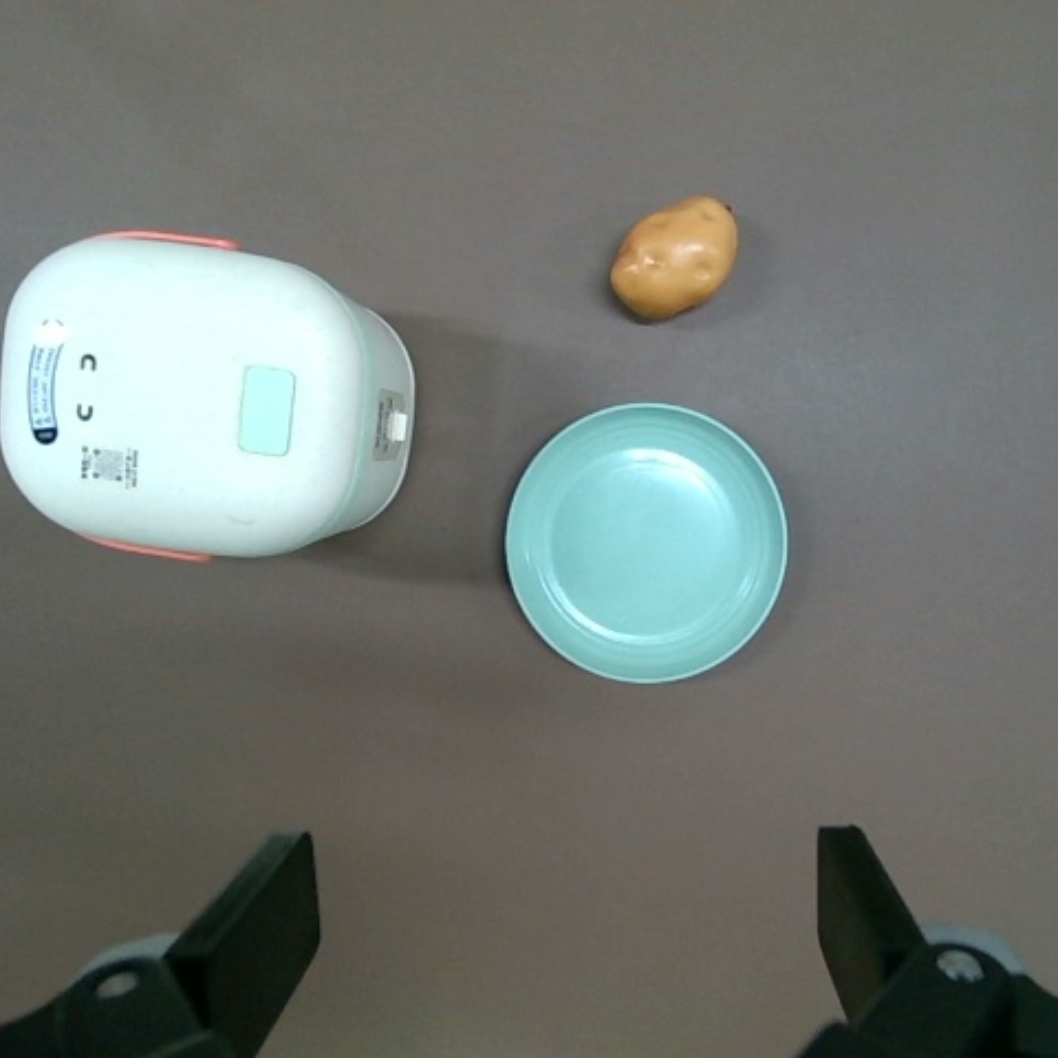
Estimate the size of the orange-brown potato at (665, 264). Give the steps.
Actual span ≈ 9.2 cm
Opposite edges: (614, 290), (738, 228)
Apparent span = √((738 − 614)² + (290 − 228)²) = 139 px
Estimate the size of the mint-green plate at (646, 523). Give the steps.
Actual span ≈ 19.8 cm
Opposite edges: (646, 404), (646, 682)
Apparent span = 682 − 404 = 278 px
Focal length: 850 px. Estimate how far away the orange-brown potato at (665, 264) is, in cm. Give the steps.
Depth = focal length × actual span ÷ apparent span = 850 × 9.2 ÷ 139 = 56.3 cm
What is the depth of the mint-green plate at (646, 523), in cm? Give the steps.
Depth = focal length × actual span ÷ apparent span = 850 × 19.8 ÷ 278 = 60.5 cm
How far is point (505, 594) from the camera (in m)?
0.628
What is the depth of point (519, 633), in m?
0.631
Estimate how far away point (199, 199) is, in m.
0.604
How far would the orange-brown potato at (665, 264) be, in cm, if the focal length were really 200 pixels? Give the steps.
Depth = focal length × actual span ÷ apparent span = 200 × 9.2 ÷ 139 = 13.2 cm
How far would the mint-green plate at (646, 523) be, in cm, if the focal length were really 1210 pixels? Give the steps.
Depth = focal length × actual span ÷ apparent span = 1210 × 19.8 ÷ 278 = 86.2 cm
